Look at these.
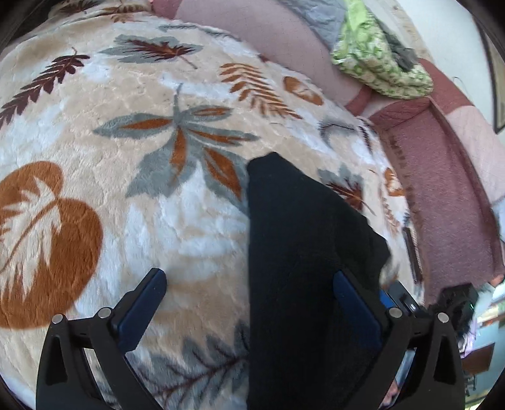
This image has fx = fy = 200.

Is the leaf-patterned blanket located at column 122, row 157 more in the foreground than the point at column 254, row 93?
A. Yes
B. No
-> A. Yes
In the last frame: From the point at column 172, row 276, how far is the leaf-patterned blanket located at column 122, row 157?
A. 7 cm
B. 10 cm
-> B. 10 cm
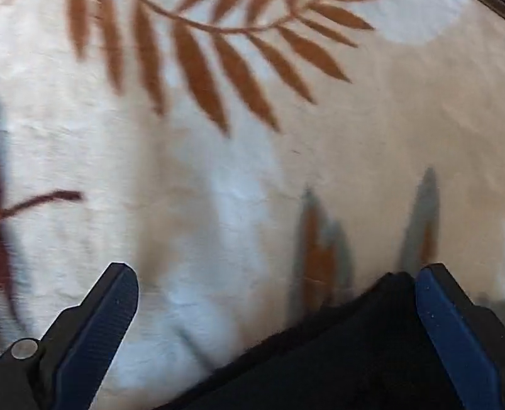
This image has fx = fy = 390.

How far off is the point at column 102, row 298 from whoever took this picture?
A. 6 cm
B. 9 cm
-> B. 9 cm
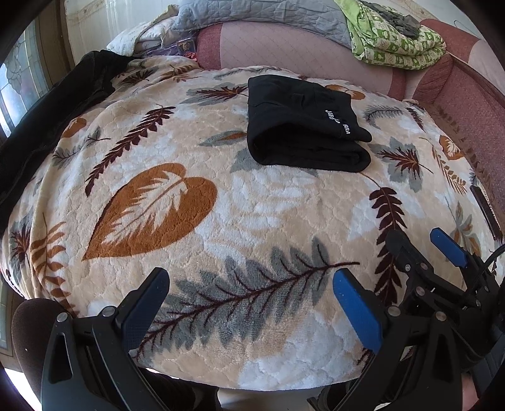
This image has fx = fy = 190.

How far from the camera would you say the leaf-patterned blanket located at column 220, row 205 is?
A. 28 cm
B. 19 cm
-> B. 19 cm
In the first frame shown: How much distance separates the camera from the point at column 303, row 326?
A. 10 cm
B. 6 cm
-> A. 10 cm
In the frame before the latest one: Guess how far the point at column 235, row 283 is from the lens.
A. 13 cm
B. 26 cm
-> A. 13 cm
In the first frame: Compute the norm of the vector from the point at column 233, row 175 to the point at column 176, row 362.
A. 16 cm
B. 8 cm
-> A. 16 cm
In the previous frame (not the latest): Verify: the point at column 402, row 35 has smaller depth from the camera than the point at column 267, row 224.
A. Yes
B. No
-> B. No
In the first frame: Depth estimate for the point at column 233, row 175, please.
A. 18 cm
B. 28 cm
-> A. 18 cm
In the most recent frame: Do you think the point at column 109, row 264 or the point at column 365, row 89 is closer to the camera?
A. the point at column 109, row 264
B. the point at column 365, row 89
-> A. the point at column 109, row 264
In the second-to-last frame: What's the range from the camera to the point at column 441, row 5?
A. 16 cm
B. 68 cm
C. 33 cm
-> A. 16 cm
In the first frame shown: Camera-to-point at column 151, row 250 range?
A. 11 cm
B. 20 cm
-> A. 11 cm
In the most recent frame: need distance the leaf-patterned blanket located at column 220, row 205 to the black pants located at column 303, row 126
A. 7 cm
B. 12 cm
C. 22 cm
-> B. 12 cm
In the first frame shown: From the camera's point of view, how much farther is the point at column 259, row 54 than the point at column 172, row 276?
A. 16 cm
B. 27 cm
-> B. 27 cm
